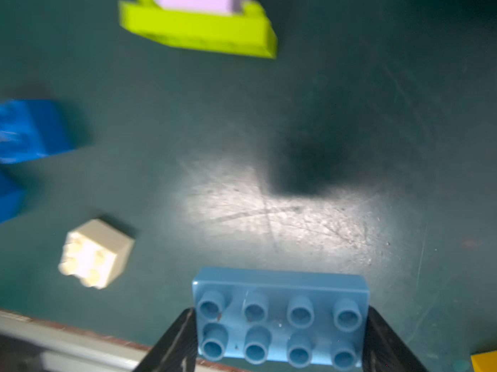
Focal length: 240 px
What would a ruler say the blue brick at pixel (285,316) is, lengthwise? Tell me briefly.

Measured along its longest side, the blue brick at pixel (285,316) is about 5.8 cm.

